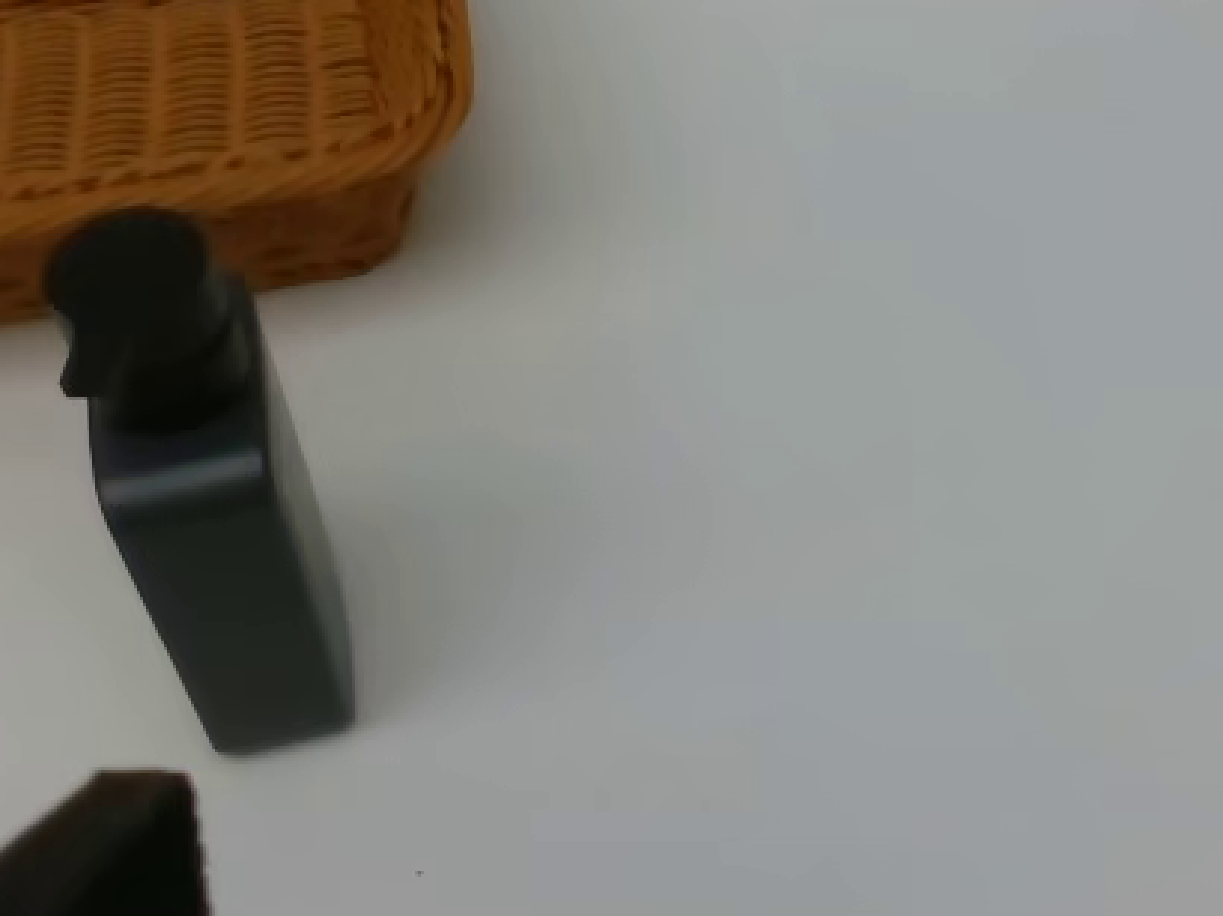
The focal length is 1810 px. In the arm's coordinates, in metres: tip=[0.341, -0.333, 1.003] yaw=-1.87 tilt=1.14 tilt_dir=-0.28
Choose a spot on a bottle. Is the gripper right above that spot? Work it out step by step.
Bottle: at (207, 502)
Where the gripper would land: below the image
Error right in the image ≈ -0.101 m
Error up in the image ≈ 0.165 m
Image right, in the arm's axes = (cos(yaw), sin(yaw)) = (cos(-1.87), sin(-1.87)) = (-0.295, -0.956)
Image up, in the arm's axes = (-sin(yaw), cos(yaw)) = (0.956, -0.295)
Move = error right × image right + error up × image up = -0.101 × (-0.295, -0.956) + 0.165 × (0.956, -0.295) = (0.188, 0.048) m
New position = tip + move = (0.341, -0.333) + (0.188, 0.048) = (0.529, -0.285) m
Length of the move = √(0.188² + 0.048²) = 0.194 m
Lined up (within 0.02 m)? 0.194 ≥ 0.02, so no
